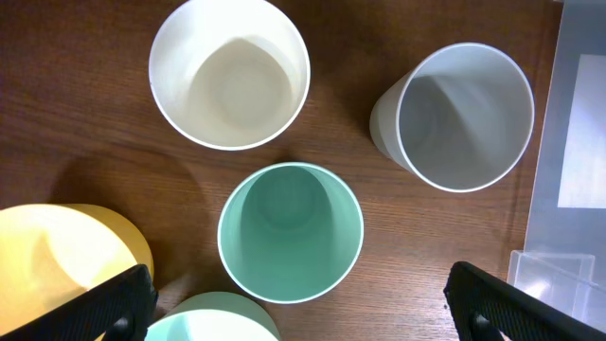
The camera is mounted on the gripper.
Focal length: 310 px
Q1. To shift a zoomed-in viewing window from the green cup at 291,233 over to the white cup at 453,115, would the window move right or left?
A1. Right

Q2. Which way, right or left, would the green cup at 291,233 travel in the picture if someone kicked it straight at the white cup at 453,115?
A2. Right

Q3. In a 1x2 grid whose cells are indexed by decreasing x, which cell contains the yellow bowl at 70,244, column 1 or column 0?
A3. Column 1

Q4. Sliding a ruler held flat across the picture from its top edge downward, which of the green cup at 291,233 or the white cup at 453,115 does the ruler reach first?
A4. The white cup

